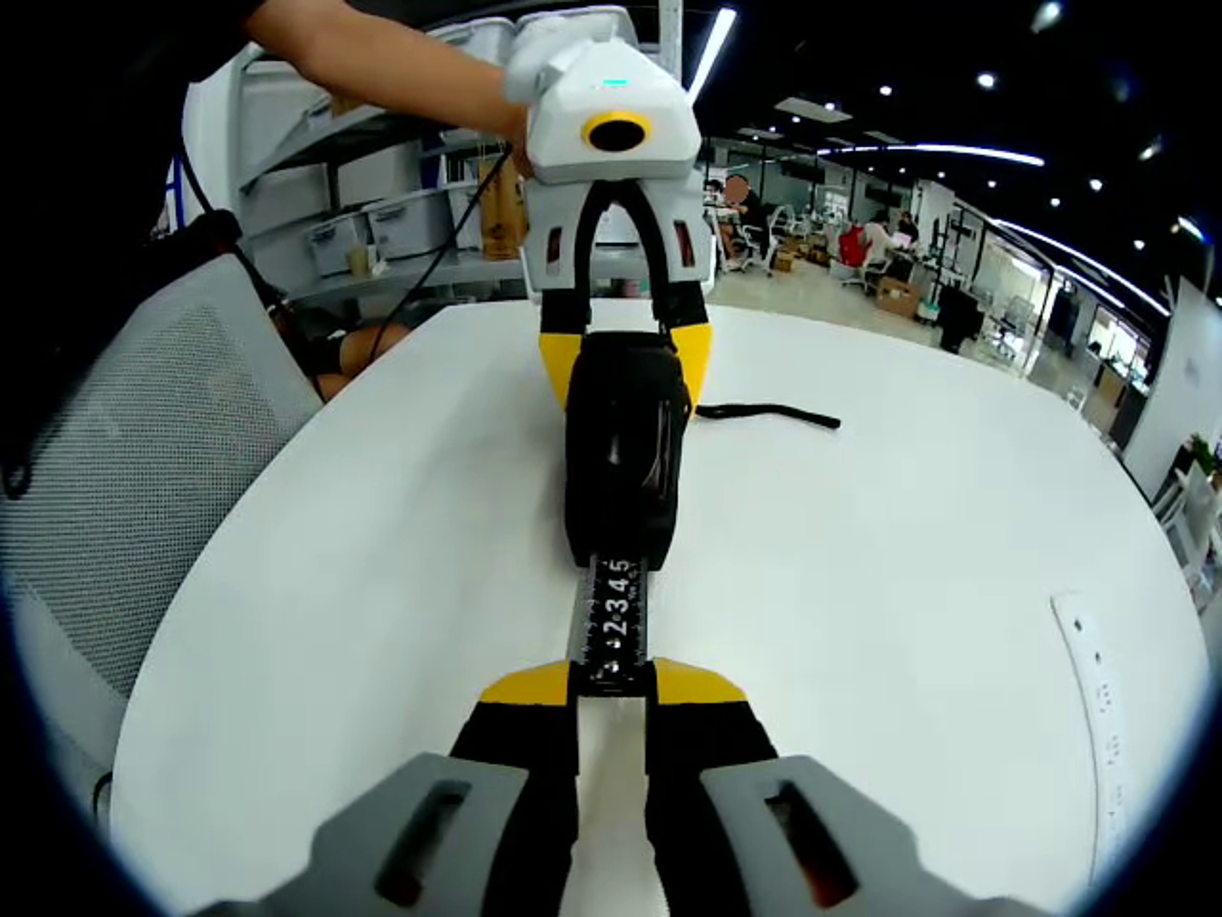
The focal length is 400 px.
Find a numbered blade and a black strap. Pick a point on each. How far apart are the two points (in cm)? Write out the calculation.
Numbered blade: pixel (608, 669), depth ≈ 11.5 cm
Black strap: pixel (715, 411), depth ≈ 26.6 cm
Offset in the image plane ≈ 12.3 cm
Depth offset = 26.6 − 11.5 = 15.1 cm
Straight-line distance = √(offset in the image plane² + depth offset²) = √(12.3² + 15.1²) = 19.5 cm
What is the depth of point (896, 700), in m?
0.117
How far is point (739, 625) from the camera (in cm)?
15.2
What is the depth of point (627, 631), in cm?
12.8
